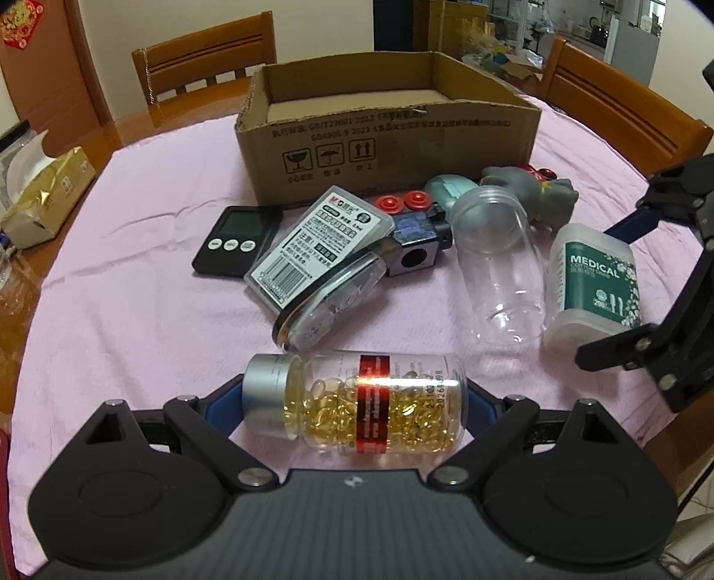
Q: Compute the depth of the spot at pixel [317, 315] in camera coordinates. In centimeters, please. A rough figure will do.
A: 16
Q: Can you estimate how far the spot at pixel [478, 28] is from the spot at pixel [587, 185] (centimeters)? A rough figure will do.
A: 394
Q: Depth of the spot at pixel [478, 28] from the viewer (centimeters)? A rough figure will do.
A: 262
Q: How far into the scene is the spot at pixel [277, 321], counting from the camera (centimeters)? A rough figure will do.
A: 16
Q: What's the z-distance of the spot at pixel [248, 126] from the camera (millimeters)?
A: 232
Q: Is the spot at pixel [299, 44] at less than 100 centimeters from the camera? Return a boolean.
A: false
